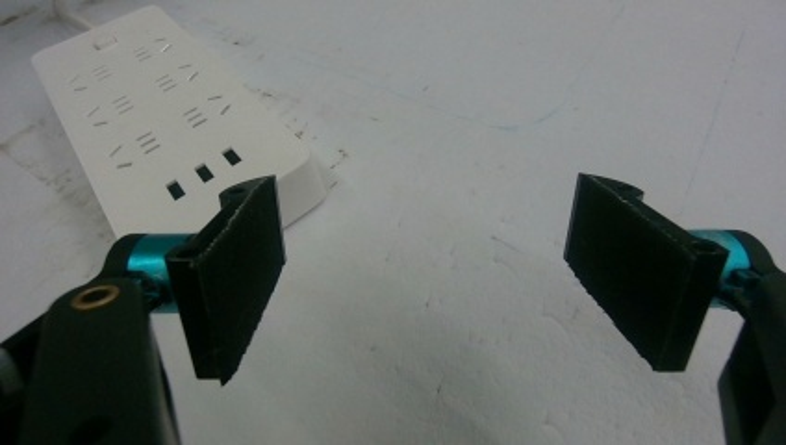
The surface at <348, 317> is 0.0 centimeters above the tabletop.
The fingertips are 5.7 centimeters off the tabletop.
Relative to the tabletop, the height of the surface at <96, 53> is 2.9 centimeters.
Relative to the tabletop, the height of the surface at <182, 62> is 2.9 centimeters.
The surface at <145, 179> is 2.9 centimeters above the tabletop.
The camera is 15.3 centimeters above the tabletop.
